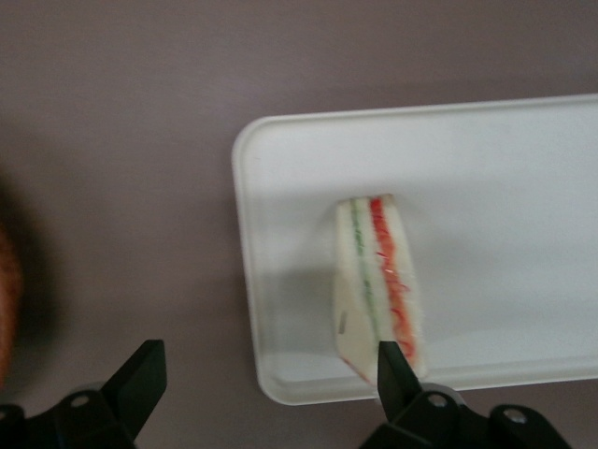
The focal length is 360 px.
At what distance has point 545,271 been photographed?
0.335 meters

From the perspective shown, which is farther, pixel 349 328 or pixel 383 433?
pixel 349 328

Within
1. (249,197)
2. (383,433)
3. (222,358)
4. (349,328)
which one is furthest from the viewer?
(222,358)

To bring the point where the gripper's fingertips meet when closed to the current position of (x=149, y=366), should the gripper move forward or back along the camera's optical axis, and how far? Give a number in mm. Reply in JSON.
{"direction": "back", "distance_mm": 30}

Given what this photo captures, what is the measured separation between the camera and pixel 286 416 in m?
0.363

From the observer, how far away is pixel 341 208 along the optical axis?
0.310 metres

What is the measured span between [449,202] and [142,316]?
0.296 m

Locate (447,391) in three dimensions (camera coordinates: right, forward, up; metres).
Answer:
(0.046, 0.113, -0.051)

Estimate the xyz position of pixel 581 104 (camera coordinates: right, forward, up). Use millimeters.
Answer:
(234, 301, 104)

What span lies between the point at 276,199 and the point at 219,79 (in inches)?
4.20

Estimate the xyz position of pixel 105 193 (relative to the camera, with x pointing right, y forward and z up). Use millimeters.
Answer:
(-166, 306, 31)

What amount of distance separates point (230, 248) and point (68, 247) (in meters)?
0.140

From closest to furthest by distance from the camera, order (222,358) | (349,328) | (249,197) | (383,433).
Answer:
(383,433), (349,328), (249,197), (222,358)

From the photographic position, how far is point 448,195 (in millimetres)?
315

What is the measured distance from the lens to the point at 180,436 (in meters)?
0.365

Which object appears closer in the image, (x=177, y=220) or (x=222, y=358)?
(x=177, y=220)

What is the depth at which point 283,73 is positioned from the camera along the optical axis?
28.9 cm

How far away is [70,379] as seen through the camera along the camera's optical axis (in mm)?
343

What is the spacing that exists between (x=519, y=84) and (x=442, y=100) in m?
0.064

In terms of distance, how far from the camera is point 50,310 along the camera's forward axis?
1.068 feet

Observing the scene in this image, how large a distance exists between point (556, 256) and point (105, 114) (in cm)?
41.3

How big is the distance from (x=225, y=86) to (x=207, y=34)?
40 millimetres

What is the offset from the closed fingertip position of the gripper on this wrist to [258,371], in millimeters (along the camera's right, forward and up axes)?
(-28, 175, -81)

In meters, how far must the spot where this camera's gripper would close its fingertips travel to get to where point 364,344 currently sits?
0.109

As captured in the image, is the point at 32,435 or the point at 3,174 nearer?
the point at 32,435

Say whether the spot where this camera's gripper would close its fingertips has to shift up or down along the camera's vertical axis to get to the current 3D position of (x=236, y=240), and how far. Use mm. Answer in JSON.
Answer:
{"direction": "up", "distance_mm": 42}

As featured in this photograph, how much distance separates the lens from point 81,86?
0.286m
